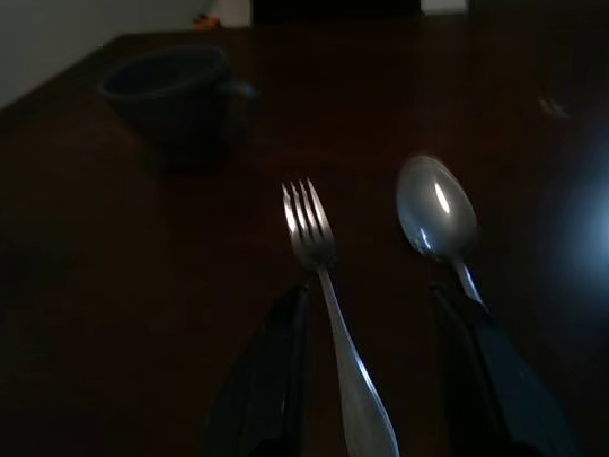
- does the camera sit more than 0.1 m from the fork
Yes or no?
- yes
